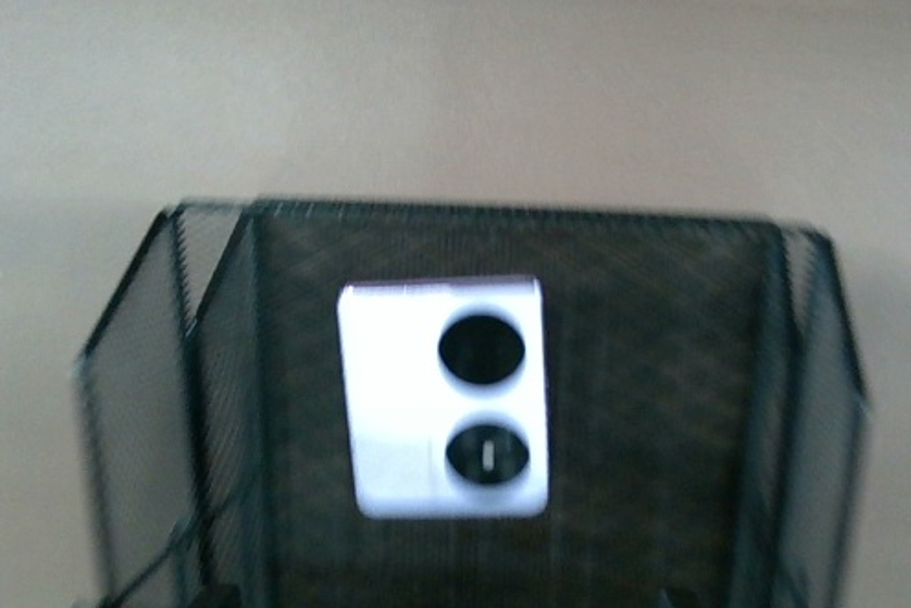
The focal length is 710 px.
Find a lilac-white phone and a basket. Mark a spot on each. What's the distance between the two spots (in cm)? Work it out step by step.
Lilac-white phone: at (447, 399), depth: about 28.3 cm
Basket: at (812, 417), depth: about 26.1 cm
Gap in the image plane: about 13.6 cm
Depth gap = 28.3 - 26.1 = 2.2 cm
Straight-line distance = sqrt(gap in the image plane^2 + depth gap^2) = sqrt(13.6^2 + 2.2^2) = 13.8 cm
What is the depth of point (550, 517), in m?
0.351
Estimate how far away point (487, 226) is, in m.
0.322
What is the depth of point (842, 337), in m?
0.232
